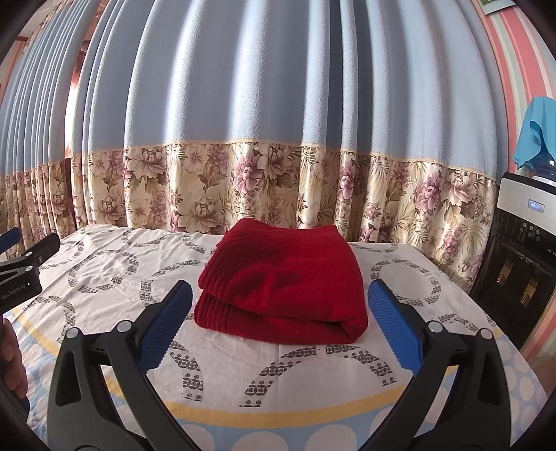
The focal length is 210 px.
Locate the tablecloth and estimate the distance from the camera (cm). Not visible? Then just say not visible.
(313,375), 19 cm
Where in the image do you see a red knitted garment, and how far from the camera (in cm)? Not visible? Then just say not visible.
(281,281), 25 cm
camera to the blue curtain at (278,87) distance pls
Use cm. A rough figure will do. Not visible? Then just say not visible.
60
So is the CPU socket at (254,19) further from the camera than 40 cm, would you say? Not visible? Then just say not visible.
not visible
